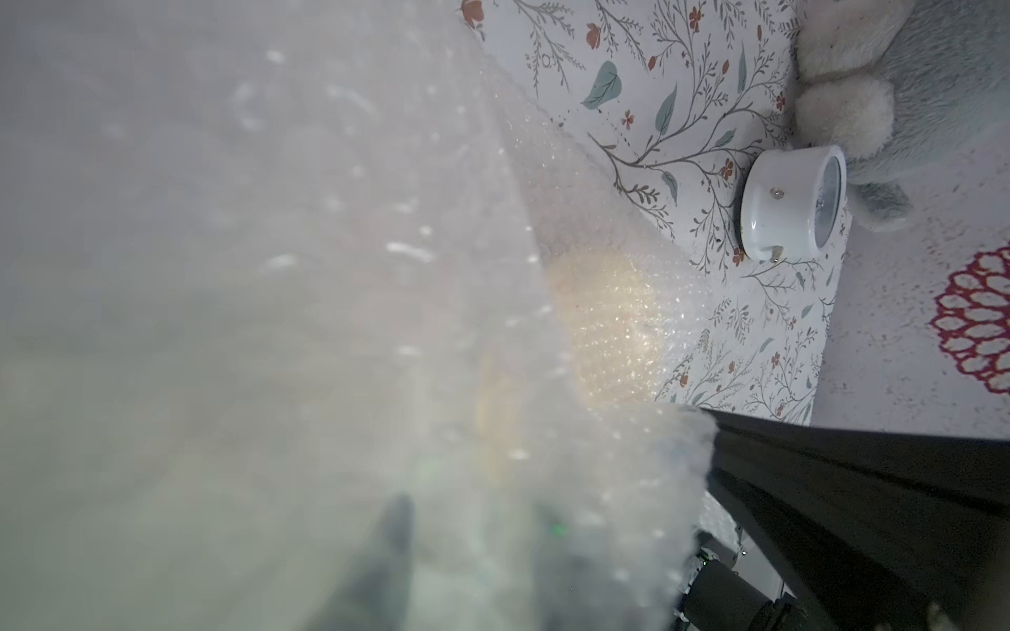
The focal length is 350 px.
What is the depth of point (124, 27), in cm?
10.0
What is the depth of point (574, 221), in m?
0.206
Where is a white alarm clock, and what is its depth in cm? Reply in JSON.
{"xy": [793, 205], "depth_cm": 27.1}
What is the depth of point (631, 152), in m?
0.223
